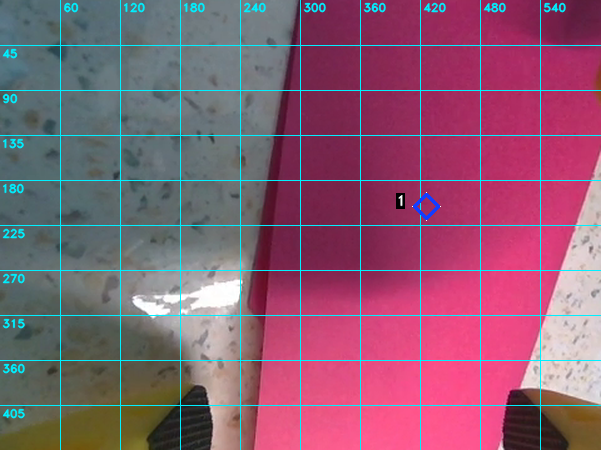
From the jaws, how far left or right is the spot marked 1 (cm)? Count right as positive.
1.5
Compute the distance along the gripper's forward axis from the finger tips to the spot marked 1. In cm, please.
3.2
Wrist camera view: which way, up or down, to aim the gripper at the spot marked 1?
up
